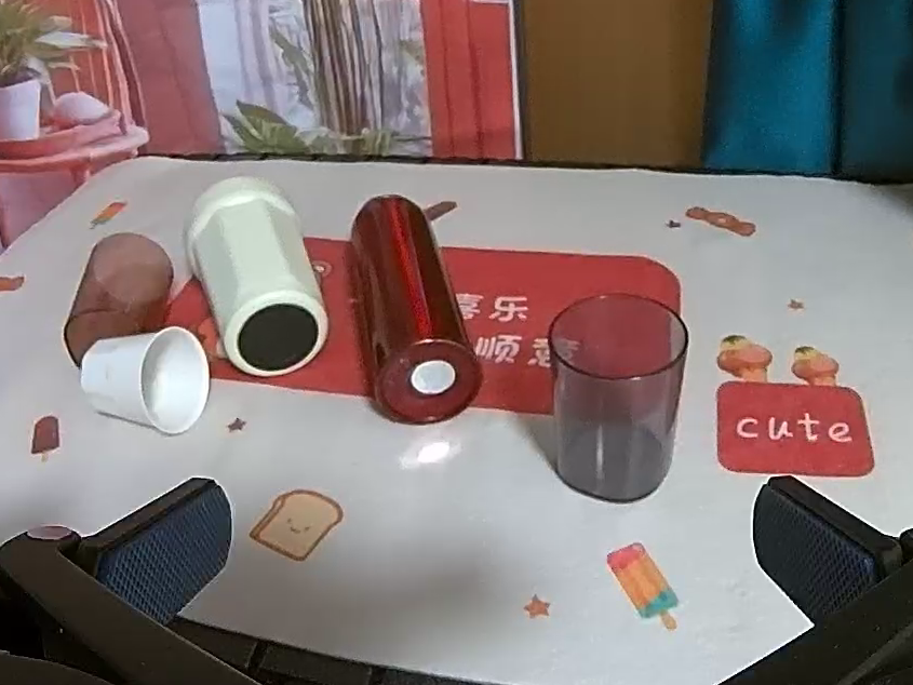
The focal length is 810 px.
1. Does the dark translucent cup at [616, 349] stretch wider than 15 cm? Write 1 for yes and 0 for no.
0
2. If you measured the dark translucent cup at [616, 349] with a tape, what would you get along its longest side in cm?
The physical length of the dark translucent cup at [616, 349] comes to roughly 10.8 cm.
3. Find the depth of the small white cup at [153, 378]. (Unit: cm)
The small white cup at [153, 378] sits 45.6 cm from the camera.
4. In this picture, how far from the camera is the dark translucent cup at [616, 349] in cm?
From the lens, the dark translucent cup at [616, 349] is about 40.6 cm away.
